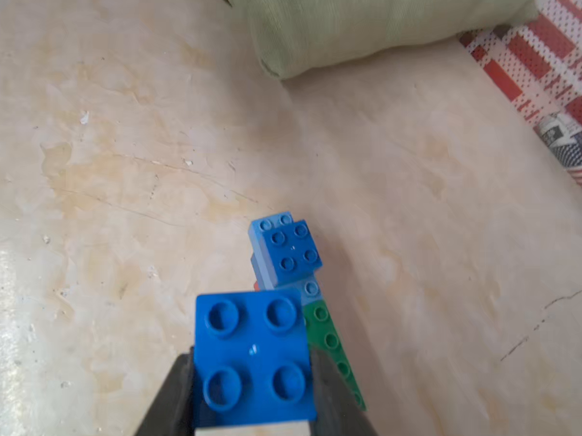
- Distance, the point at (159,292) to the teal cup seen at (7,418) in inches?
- not found
- Say whether the point at (174,431) is located less than 1.6 inches from the camera that shot this. Answer yes or no.
- no
- Is there a dark blue brick in this image? Answer yes or no.
- yes
- Could you work out the distance between the point at (124,32) and the point at (15,183) in inches?
- 8.6 inches
